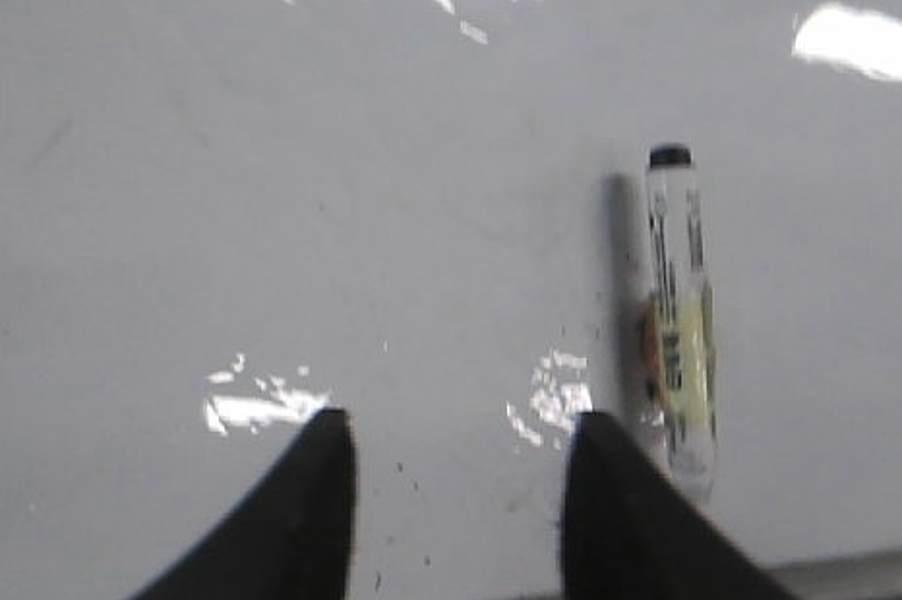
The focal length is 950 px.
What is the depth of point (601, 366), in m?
0.317
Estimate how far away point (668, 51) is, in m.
0.339
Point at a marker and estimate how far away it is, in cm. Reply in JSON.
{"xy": [684, 357], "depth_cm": 30.3}
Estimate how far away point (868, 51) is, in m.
0.392
